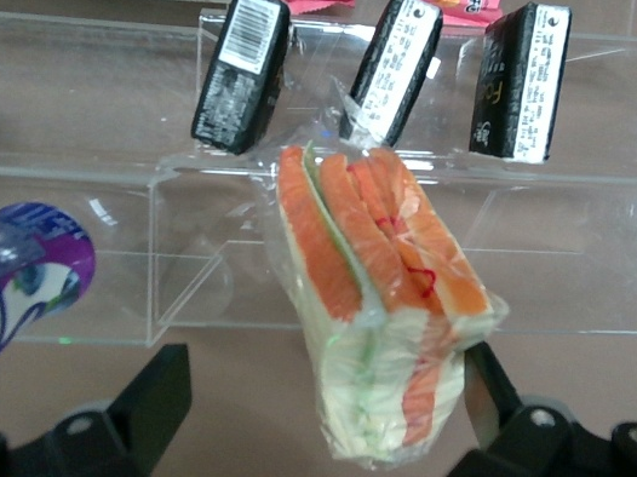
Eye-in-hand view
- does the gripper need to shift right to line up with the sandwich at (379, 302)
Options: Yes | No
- Yes
